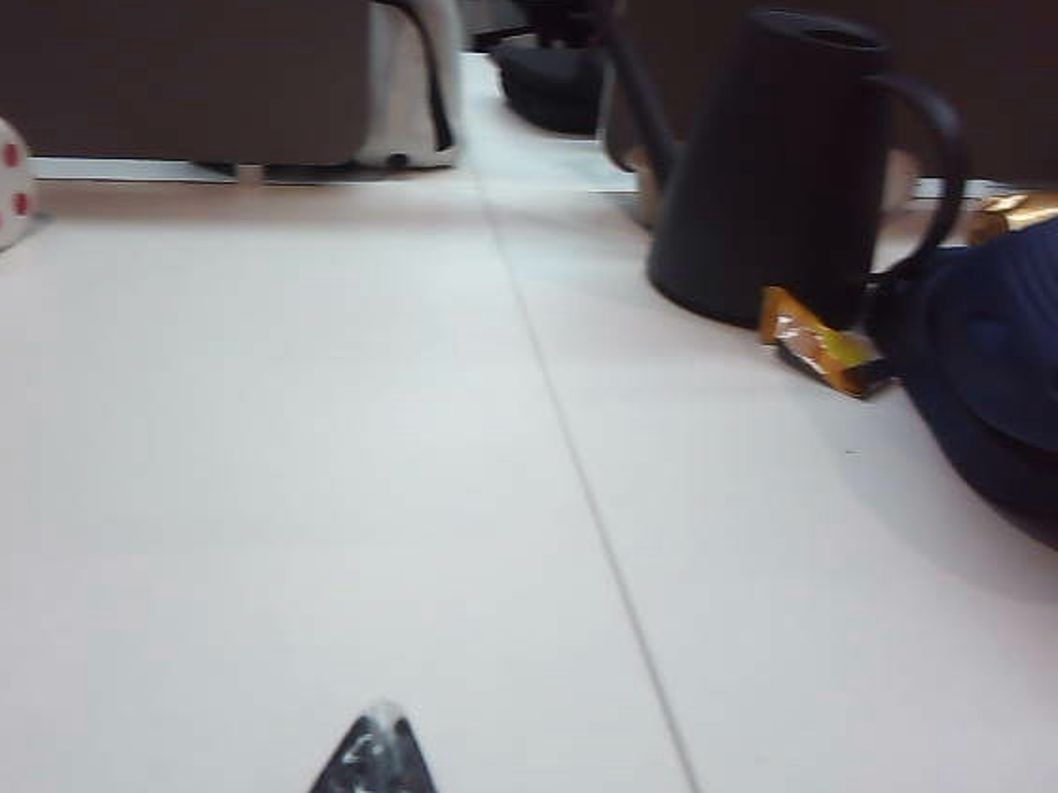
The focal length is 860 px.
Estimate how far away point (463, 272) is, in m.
0.602
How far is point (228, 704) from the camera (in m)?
0.275
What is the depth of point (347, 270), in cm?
59.3
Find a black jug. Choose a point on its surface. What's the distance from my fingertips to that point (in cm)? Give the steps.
Where the fingertips would meet: at (381, 720), depth ≈ 9.6 cm
Black jug: at (774, 183), depth ≈ 51.0 cm
Forward = object depth - fingertip depth = 51.0 - 9.6 = 41.4 cm
Right of the fingertips ≈ 19.3 cm
Down from the fingertips ≈ -15.6 cm
Straight-line distance = sqrt(forward^2 + right^2 + down^2) = sqrt(41.4^2 + 19.3^2 + (-15.6)^2) = 48.3 cm
